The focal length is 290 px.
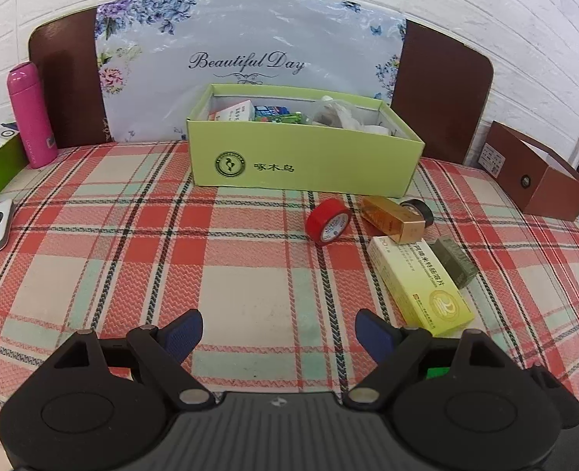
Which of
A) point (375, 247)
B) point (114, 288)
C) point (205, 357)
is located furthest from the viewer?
point (375, 247)

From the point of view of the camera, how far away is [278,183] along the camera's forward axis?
0.345 metres

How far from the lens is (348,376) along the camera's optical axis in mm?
197

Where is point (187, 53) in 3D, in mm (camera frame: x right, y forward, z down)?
(-150, 349, -274)

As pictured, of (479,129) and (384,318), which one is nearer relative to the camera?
(384,318)

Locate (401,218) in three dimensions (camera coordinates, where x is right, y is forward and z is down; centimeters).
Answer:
(11.1, 27.2, -1.7)

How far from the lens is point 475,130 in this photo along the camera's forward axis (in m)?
0.467

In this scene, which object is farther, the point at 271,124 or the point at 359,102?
the point at 359,102

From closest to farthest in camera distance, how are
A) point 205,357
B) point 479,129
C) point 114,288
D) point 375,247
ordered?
point 205,357 < point 114,288 < point 375,247 < point 479,129

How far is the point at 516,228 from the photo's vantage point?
1.226 feet

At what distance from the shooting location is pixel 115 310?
209 millimetres

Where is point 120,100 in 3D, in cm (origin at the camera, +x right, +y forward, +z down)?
(-27.5, 37.6, -22.6)

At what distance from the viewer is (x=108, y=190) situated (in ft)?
1.043

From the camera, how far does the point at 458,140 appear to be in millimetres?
483

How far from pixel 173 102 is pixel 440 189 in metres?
0.450

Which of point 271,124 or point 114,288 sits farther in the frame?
point 271,124

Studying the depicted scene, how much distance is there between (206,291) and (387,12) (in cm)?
46.8

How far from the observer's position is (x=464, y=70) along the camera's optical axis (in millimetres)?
385

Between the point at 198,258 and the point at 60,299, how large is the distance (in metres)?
0.147

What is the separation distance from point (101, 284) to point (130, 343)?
0.188 meters

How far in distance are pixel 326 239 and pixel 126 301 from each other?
200mm

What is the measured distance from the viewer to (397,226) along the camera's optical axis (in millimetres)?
270

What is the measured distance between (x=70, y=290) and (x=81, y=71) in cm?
37.2
